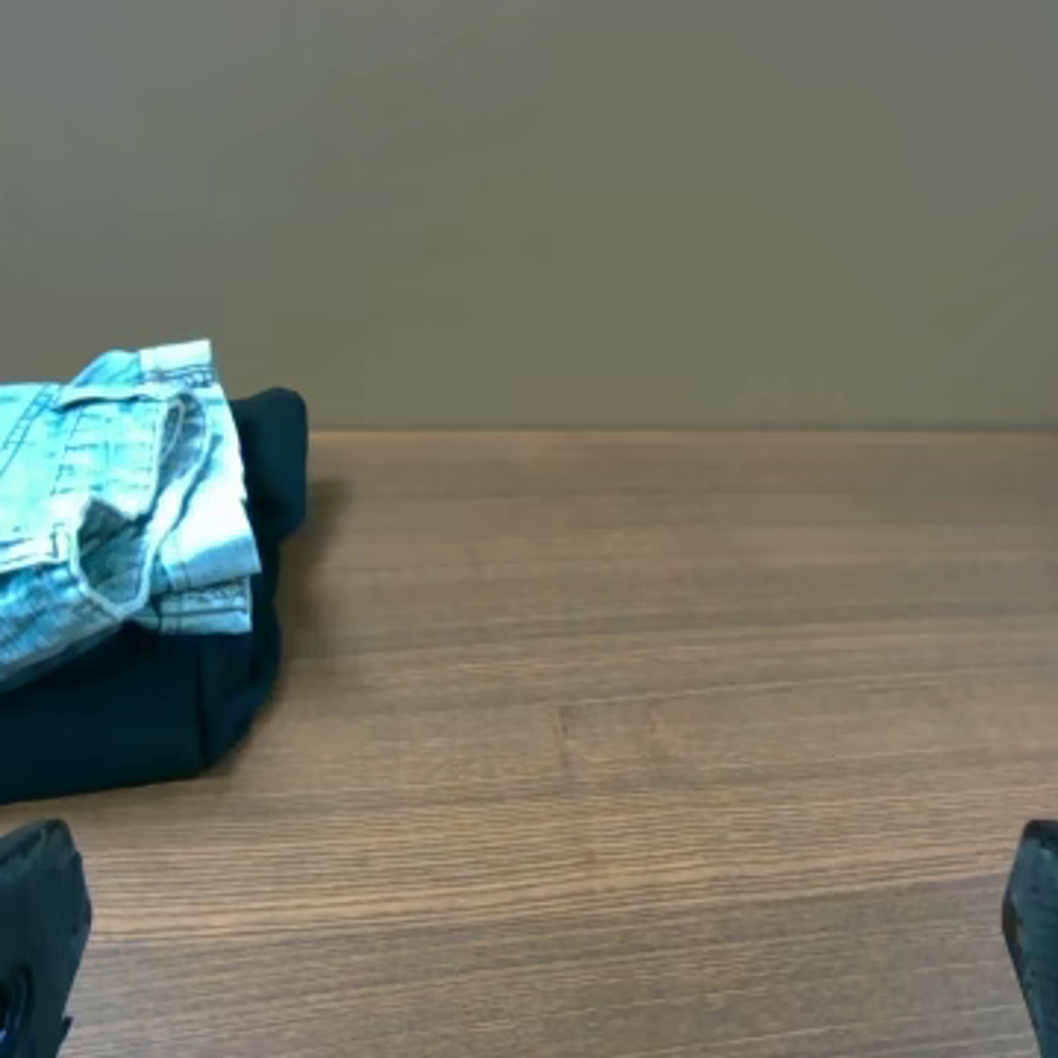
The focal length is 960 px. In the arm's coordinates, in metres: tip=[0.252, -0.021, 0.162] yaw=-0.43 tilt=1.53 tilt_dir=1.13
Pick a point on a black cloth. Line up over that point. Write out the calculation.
Black cloth: at (136, 715)
Going straight down, the gripper lands: below the picture
Gap right in the picture ~ -0.131 m
Gap up in the picture ~ 0.188 m
Picture right, in the arm's axes = (cos(yaw), sin(yaw)) = (cos(-0.43), sin(-0.43)) = (0.909, -0.417)
Picture up, in the arm's axes = (-sin(yaw), cos(yaw)) = (0.417, 0.909)
Move = gap right * picture right + gap up * picture up = -0.131 * (0.909, -0.417) + 0.188 * (0.417, 0.909) = (-0.041, 0.226) m
Target = tip + move = (0.252, -0.021) + (-0.041, 0.226) = (0.211, 0.205) m
Length of the move = sqrt((-0.041)**2 + 0.226**2) = 0.230 m
Lined up already (within 0.02 m)? 0.230 >= 0.02, so no
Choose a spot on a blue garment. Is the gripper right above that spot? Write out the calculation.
Blue garment: at (27, 542)
Going straight down, the gripper lands: below the picture
Gap right in the picture ~ -0.151 m
Gap up in the picture ~ 0.180 m
Picture right, in the arm's axes = (cos(yaw), sin(yaw)) = (cos(-0.43), sin(-0.43)) = (0.909, -0.417)
Picture up, in the arm's axes = (-sin(yaw), cos(yaw)) = (0.417, 0.909)
Move = gap right * picture right + gap up * picture up = -0.151 * (0.909, -0.417) + 0.180 * (0.417, 0.909) = (-0.062, 0.227) m
Target = tip + move = (0.252, -0.021) + (-0.062, 0.227) = (0.190, 0.206) m
Length of the move = sqrt((-0.062)**2 + 0.227**2) = 0.235 m
Lined up (within 0.02 m)? 0.235 >= 0.02, so no
